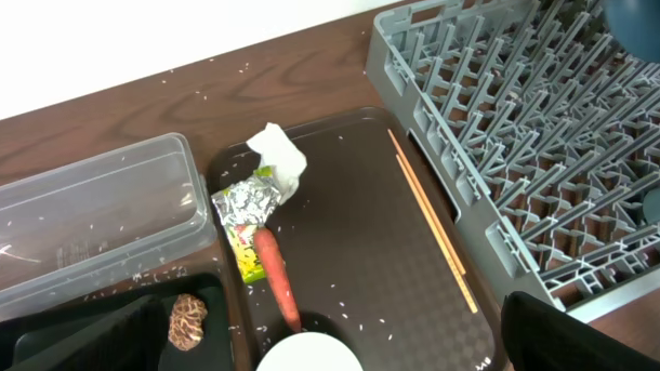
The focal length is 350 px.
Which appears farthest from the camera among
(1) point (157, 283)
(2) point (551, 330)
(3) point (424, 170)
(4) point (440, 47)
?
(4) point (440, 47)

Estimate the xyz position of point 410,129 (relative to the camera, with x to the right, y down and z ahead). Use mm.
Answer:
(119, -83, 518)

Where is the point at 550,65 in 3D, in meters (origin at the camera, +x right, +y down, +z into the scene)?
(0.378, -0.206, 0.594)

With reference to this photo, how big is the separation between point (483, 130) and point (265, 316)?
422 mm

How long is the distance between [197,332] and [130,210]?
0.206 m

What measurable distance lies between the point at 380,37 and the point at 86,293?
1.742 ft

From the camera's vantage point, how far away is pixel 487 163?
1.556ft

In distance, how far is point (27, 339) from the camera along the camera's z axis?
424 mm

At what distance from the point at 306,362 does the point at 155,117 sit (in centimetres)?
44.5

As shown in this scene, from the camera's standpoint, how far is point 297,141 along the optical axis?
547 mm

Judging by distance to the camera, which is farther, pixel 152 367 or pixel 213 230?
pixel 213 230

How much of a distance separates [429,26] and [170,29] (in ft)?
1.384

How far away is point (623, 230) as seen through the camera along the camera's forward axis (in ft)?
1.526

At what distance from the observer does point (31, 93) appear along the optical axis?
0.562m

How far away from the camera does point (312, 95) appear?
59.2cm

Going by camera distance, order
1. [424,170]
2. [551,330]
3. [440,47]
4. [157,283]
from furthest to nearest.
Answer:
[440,47]
[424,170]
[157,283]
[551,330]

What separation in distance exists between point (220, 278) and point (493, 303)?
34.7cm

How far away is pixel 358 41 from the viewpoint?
2.126 ft

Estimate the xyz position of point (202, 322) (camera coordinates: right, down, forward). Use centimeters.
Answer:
(-15.5, 16.7, 42.6)

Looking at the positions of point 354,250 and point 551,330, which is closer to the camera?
point 551,330

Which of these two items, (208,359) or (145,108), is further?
(145,108)

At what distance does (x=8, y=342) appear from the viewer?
41.4 centimetres

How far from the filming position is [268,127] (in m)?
0.527
